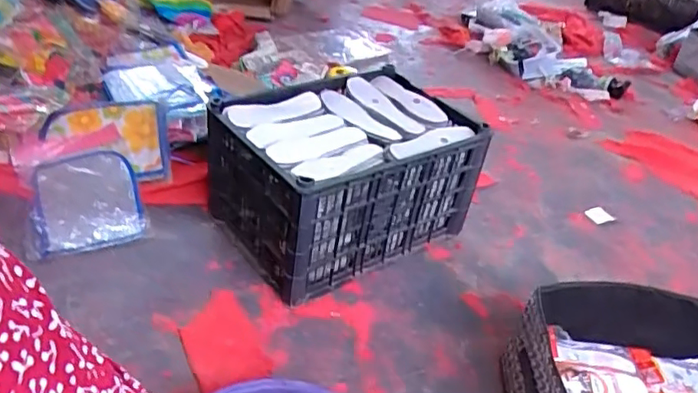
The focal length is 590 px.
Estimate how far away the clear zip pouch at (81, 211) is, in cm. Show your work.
Opposite edges: (28, 219), (139, 194)
Physical size: about 26.0 cm
Apparent size = sqrt((139 - 28)^2 + (219 - 194)^2) = 114 px
Depth = focal length * physical size / apparent size = 590 * 26.0 / 114 = 134.6 cm
